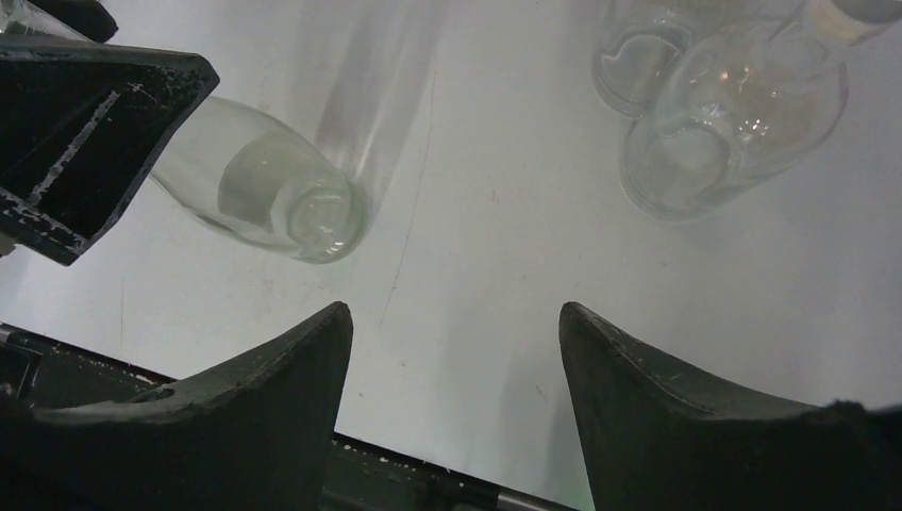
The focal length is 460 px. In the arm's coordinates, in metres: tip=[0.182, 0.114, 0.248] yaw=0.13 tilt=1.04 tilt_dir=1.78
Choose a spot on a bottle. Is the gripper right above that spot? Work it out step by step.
Bottle: at (747, 111)
Where the gripper would land: (493, 320)
Offset right in the image ~ 0.147 m
Offset up in the image ~ 0.108 m
Image right, in the arm's axes = (cos(yaw), sin(yaw)) = (cos(0.13), sin(0.13)) = (0.992, 0.130)
Image up, in the arm's axes = (-sin(yaw), cos(yaw)) = (-0.130, 0.992)
Move = offset right * image right + offset up * image up = 0.147 * (0.992, 0.130) + 0.108 * (-0.130, 0.992) = (0.132, 0.126) m
Target = tip + move = (0.182, 0.114) + (0.132, 0.126) = (0.314, 0.240) m
Distance to move = sqrt(0.132**2 + 0.126**2) = 0.182 m
Lined up (within 0.02 m)? 0.182 >= 0.02, so no
